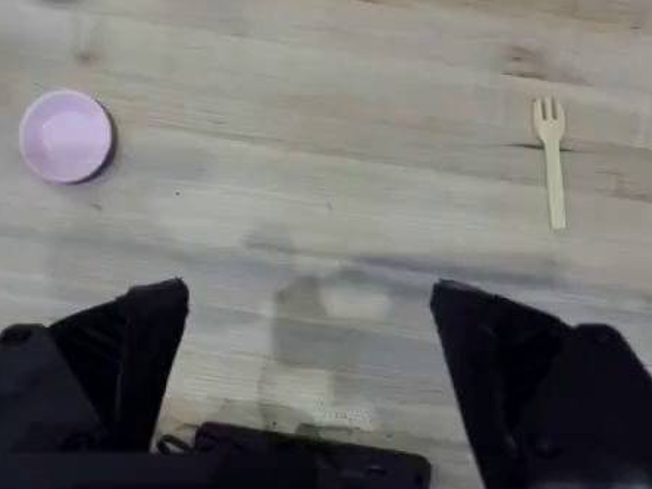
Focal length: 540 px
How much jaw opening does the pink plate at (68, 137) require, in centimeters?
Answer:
approx. 8.1 centimeters
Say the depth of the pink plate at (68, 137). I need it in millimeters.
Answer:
approx. 466 millimeters
